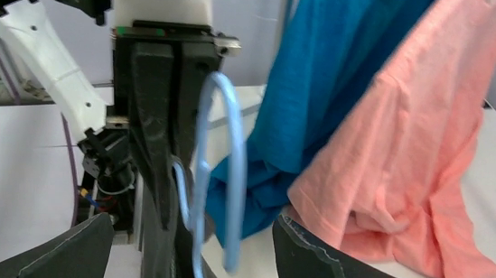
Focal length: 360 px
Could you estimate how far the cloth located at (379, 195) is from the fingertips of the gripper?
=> Around 364 millimetres
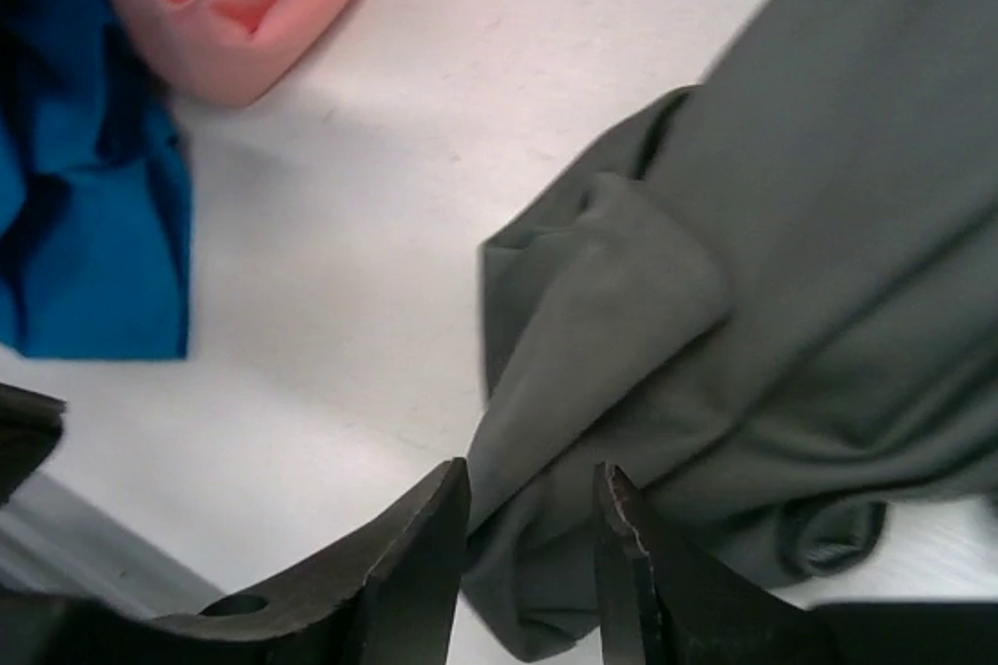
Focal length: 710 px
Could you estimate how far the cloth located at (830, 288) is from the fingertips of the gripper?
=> Around 90 millimetres
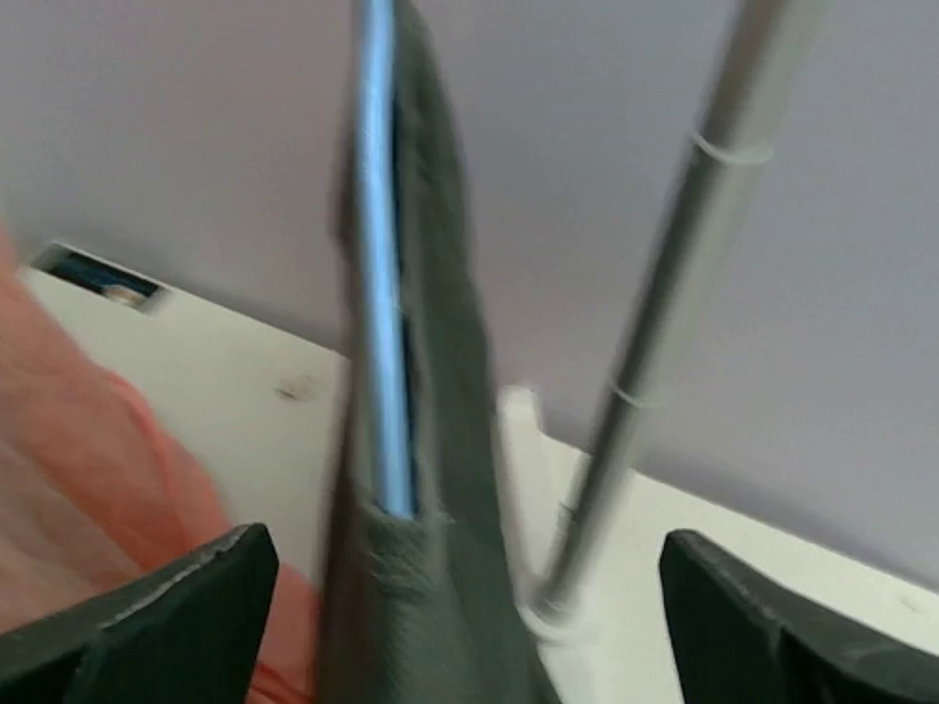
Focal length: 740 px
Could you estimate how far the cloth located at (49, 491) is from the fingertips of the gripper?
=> Around 239 millimetres
